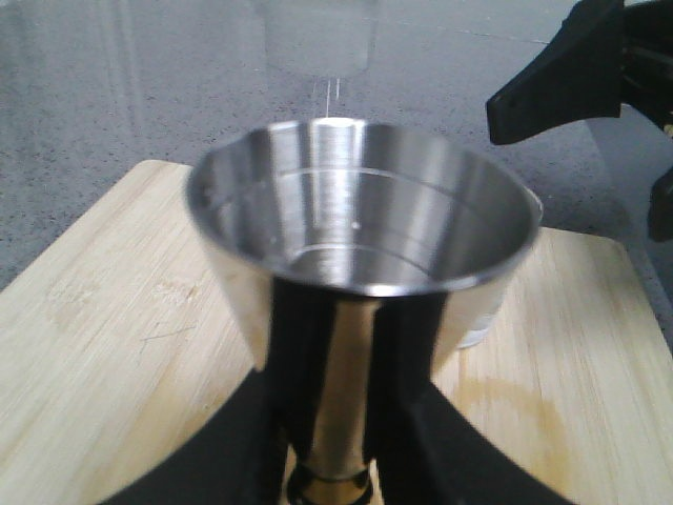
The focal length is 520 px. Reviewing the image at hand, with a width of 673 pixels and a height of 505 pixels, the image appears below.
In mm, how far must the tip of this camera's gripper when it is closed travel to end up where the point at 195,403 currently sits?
83

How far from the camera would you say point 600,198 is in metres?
0.359

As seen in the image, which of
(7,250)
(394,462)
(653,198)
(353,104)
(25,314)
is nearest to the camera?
(394,462)

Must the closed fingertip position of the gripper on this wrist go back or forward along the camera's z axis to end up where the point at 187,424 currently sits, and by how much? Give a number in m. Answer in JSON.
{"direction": "forward", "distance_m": 0.056}

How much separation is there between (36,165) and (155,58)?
8.38 inches

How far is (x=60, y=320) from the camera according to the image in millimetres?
203

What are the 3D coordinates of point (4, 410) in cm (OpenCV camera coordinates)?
(-10.8, 5.8, 17.0)

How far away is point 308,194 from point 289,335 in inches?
1.35

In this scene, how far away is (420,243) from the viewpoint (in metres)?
0.088

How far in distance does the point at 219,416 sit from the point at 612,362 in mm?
186

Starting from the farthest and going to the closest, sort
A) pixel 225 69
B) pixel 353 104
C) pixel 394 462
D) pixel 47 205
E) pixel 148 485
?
1. pixel 225 69
2. pixel 353 104
3. pixel 47 205
4. pixel 394 462
5. pixel 148 485

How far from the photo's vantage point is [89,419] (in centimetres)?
17.1

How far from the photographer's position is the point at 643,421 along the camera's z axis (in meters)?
0.190

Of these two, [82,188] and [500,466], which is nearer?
[500,466]

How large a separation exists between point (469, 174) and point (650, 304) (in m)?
0.209

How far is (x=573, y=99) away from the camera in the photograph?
0.741ft

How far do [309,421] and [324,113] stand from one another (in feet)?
1.235

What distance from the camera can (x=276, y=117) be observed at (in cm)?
41.6

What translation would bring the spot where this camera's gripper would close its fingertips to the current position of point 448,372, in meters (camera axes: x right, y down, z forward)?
(0.043, 0.021, 0.082)

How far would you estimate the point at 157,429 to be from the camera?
17.0 cm

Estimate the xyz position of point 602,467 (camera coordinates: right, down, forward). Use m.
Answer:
(0.088, 0.078, 0.173)

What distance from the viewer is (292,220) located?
3.54 inches

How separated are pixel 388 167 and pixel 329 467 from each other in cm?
5.2

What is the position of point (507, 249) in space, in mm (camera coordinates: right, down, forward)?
(23, 3, 71)

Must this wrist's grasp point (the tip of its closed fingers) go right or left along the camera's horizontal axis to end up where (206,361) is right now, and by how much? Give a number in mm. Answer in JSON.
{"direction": "left", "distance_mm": 48}

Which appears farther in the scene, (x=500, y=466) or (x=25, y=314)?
(x=25, y=314)

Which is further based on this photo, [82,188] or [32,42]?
[32,42]
